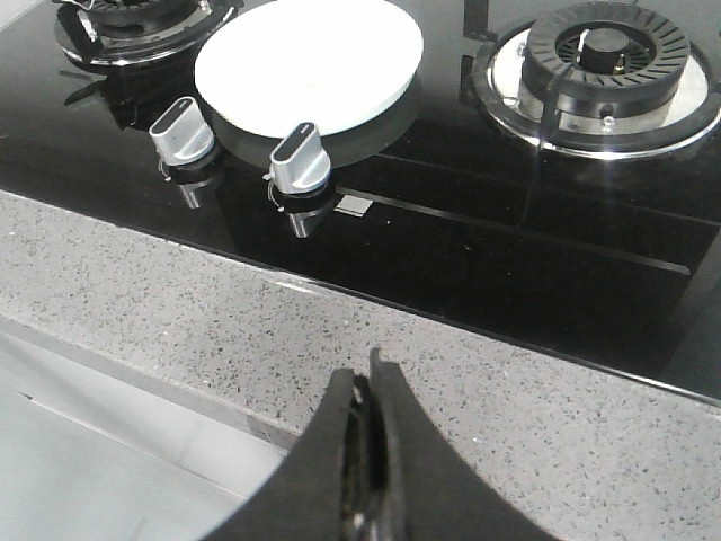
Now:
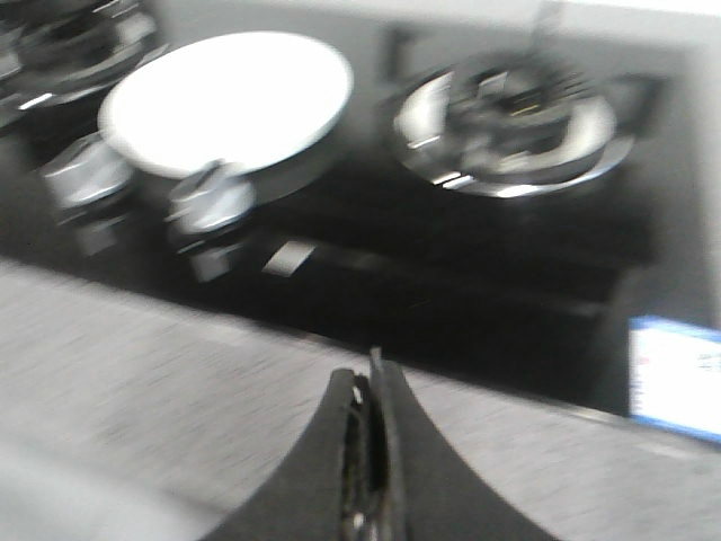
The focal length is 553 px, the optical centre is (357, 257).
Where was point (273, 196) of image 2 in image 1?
[355, 158]
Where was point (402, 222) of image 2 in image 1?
[488, 189]
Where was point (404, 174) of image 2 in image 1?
[492, 135]
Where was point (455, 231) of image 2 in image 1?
[544, 199]
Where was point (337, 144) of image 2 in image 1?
[421, 105]
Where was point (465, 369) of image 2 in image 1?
[551, 343]
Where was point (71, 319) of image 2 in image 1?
[172, 277]
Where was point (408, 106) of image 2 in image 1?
[496, 63]
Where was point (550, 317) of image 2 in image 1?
[643, 293]
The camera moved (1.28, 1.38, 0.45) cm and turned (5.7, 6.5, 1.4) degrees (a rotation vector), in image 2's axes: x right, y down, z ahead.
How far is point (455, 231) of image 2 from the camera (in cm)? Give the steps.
In image 1: (544, 199)
Lens distortion: small
Corrected for the turn = (544, 199) rotated by (-5.7, -6.5, -1.4) degrees = (475, 252)
Disparity in y = 252 - 231 = 21 px
Pixels from centre = 252 - 257 = -5 px
Depth = (focal length × move down - pixels from centre × move ahead) / disparity = (553 × 1.38 - (-5) × 0.45) / 21 = (763.14 - (-2.25)) / 21 = 765.39 / 21 = 36.4 cm
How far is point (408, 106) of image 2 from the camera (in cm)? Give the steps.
In image 1: (496, 63)
Lens distortion: small
Corrected for the turn = (496, 63) rotated by (-5.7, -6.5, -1.4) degrees = (424, 124)
Disparity in y = 124 - 106 = 18 px
Pixels from centre = 124 - 257 = -133 px
Depth = (focal length × move down - pixels from centre × move ahead) / disparity = (553 × 1.38 - (-133) × 0.45) / 18 = (763.14 - (-59.85)) / 18 = 822.99 / 18 = 45.7 cm
